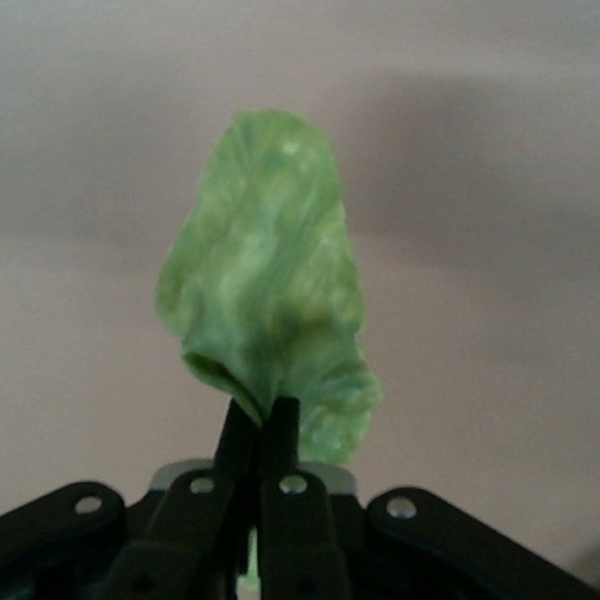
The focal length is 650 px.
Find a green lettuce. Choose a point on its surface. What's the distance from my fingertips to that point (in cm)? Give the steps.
Where the fingertips would meet: pixel (263, 453), depth ≈ 16.4 cm
Green lettuce: pixel (259, 300), depth ≈ 14.1 cm
Forward = object depth − fingertip depth = 14.1 − 16.4 = -2.3 cm
Right of the fingertips ≈ 0.1 cm
Down from the fingertips ≈ -4.2 cm
Distance = √(forward² + right² + down²) = √((-2.3)² + 0.1² + (-4.2)²) = 4.8 cm
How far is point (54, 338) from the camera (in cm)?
32.3
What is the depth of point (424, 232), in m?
0.296
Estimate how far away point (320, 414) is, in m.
0.151
